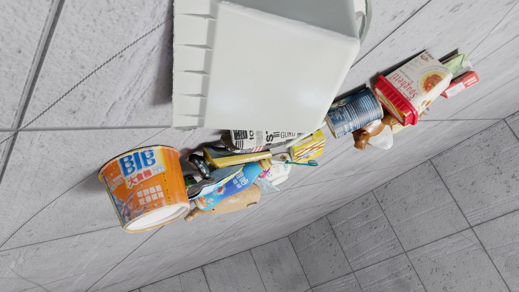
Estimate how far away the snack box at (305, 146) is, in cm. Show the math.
Endpoints: (291, 159), (325, 138)
True size ~ 10.8 cm
Size in the image = sqrt((325 - 291)**2 + (159 - 138)**2) = 40 px
Focal length ~ 370 px
Distance = focal length * true size / size in the image = 370 * 10.8 / 40 = 99.9 cm
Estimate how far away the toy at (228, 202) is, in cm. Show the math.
Endpoints: (185, 220), (261, 191)
True size ~ 22.8 cm
Size in the image = sqrt((261 - 185)**2 + (220 - 191)**2) = 81 px
Distance = focal length * true size / size in the image = 370 * 22.8 / 81 = 104.1 cm
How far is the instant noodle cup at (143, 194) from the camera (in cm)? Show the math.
Endpoints: (98, 178), (179, 153)
True size ~ 15.5 cm
Size in the image = sqrt((179 - 98)**2 + (178 - 153)**2) = 85 px
Distance = focal length * true size / size in the image = 370 * 15.5 / 85 = 67.5 cm
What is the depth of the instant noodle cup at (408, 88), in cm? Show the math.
Endpoints: (386, 109), (437, 59)
True size ~ 15.0 cm
Size in the image = sqrt((437 - 386)**2 + (109 - 59)**2) = 71 px
Distance = focal length * true size / size in the image = 370 * 15.0 / 71 = 78.2 cm
